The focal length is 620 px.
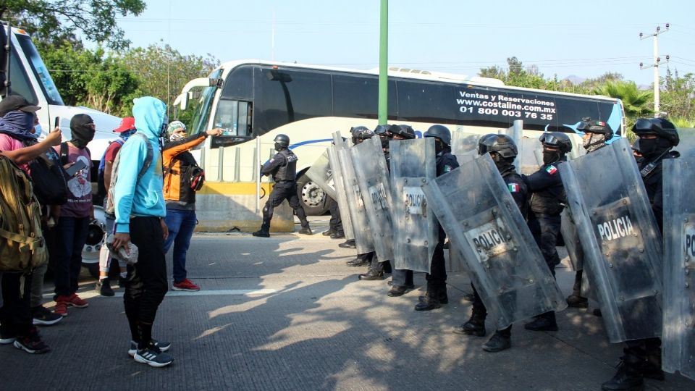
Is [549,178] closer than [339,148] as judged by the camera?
Yes

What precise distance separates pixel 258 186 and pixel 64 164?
570 centimetres

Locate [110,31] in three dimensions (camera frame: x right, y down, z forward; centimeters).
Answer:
(-684, -473, 1795)

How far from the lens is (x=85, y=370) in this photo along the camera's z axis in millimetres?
4121

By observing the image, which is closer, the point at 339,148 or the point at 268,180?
the point at 339,148

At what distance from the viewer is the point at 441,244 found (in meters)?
5.69

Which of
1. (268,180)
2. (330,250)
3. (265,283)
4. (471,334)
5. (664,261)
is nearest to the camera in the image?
(664,261)

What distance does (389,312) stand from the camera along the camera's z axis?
18.9ft

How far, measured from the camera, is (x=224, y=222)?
426 inches

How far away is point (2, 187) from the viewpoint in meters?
3.87

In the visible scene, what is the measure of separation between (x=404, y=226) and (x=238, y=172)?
606 cm

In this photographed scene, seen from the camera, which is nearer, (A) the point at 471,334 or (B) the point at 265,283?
(A) the point at 471,334

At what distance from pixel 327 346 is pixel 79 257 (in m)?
2.60

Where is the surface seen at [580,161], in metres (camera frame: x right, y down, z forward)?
(1.50, -0.22, 3.99)

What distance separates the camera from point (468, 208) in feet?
14.0

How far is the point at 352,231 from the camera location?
7.75 metres

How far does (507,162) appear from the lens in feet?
15.7

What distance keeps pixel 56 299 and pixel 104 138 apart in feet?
8.24

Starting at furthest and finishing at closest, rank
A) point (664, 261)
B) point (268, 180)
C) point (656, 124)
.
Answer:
point (268, 180) → point (656, 124) → point (664, 261)

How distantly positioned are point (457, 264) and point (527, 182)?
5.31ft

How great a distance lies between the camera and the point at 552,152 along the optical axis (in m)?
5.82

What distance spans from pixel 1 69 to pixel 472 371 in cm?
539

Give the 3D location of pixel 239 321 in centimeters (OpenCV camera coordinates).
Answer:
(-93, 109, 535)
